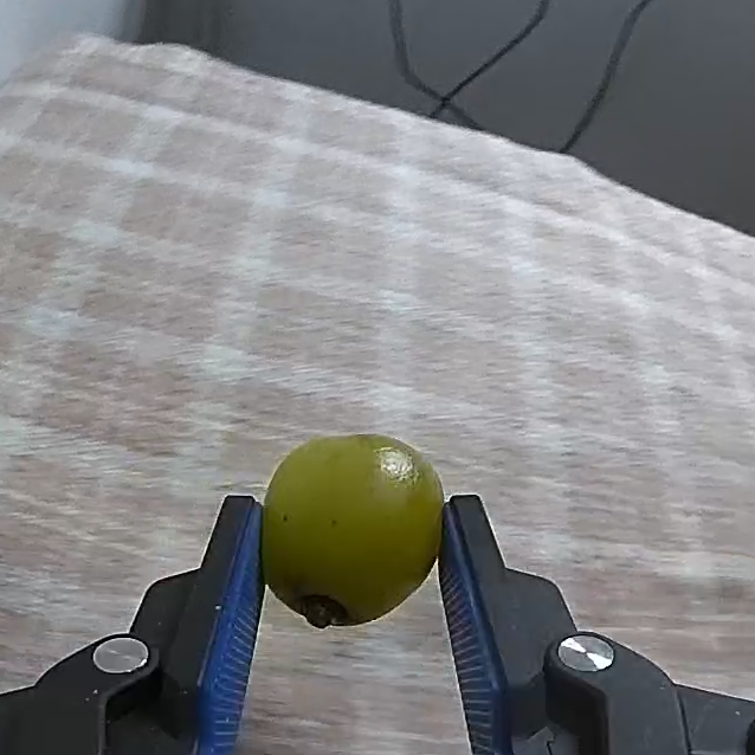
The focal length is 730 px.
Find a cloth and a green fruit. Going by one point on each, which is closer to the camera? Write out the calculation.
Cloth: at (153, 272), depth ≈ 21.4 cm
Green fruit: at (350, 512), depth ≈ 11.2 cm
Comparison: 11.2 < 21.4
Closer: green fruit
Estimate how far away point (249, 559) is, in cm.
10.4
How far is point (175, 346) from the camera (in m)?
0.198
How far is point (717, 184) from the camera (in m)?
0.637
